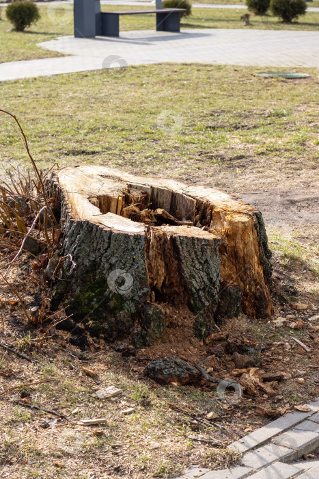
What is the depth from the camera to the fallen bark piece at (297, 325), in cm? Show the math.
Edges: (289, 326), (304, 322)
Real size across the view ≈ 10.7 cm
Size in the image = √((304 − 289)² + (326 − 322)²) = 16 px
Focal length ≈ 580 px
Depth = focal length × real size / size in the image = 580 × 10.7 / 16 = 387.9 cm
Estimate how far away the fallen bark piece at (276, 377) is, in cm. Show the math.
Edges: (260, 377), (291, 376)
Real size across the view ≈ 18.0 cm
Size in the image = √((291 − 260)² + (377 − 376)²) = 31 px
Depth = focal length × real size / size in the image = 580 × 18.0 / 31 = 336.8 cm
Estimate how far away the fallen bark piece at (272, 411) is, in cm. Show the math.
Edges: (255, 409), (289, 409)
Real size across the view ≈ 17.6 cm
Size in the image = 289 − 255 = 34 px
Depth = focal length × real size / size in the image = 580 × 17.6 / 34 = 300.2 cm
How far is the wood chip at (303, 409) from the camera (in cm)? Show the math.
Edges: (294, 408), (311, 408)
Real size across the view ≈ 9.1 cm
Size in the image = 311 − 294 = 17 px
Depth = focal length × real size / size in the image = 580 × 9.1 / 17 = 310.5 cm
